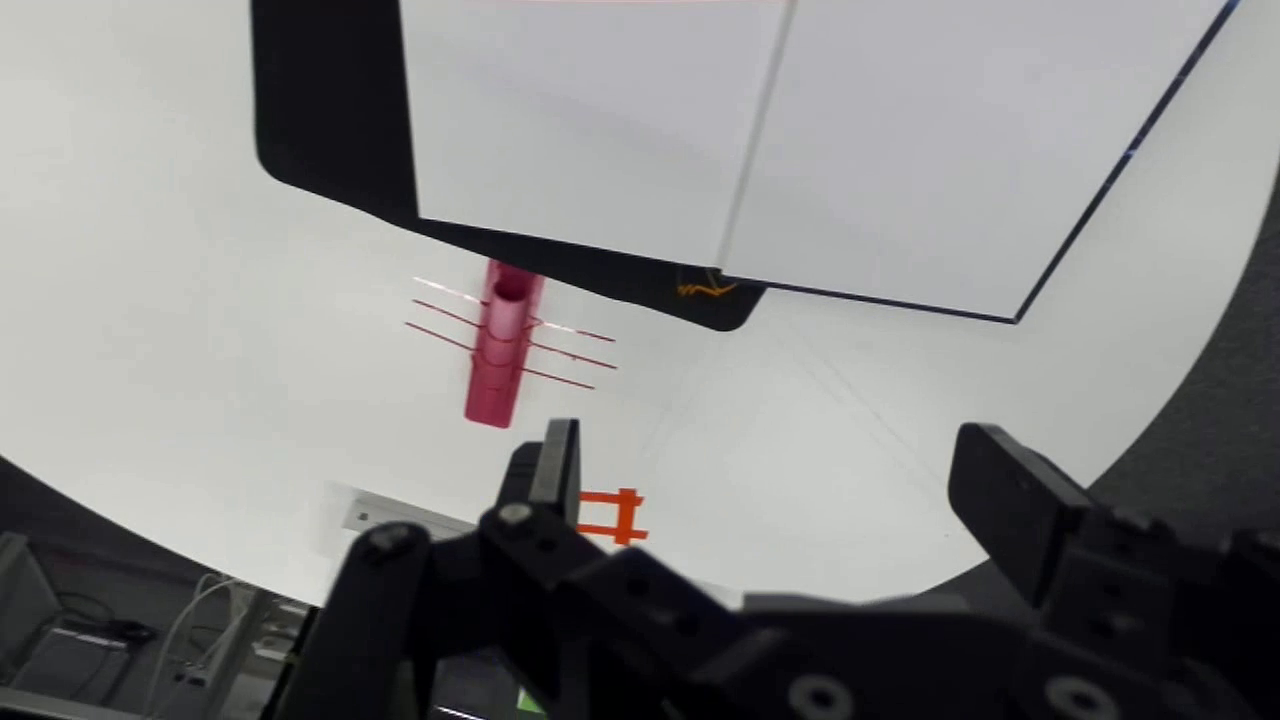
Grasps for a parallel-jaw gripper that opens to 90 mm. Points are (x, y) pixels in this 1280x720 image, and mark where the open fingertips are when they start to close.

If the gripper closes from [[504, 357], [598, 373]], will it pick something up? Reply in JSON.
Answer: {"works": false, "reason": "finger_hits_object"}

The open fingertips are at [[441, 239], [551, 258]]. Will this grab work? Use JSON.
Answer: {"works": false, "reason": "misses"}

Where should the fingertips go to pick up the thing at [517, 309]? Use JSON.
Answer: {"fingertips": [[458, 351], [537, 370]]}

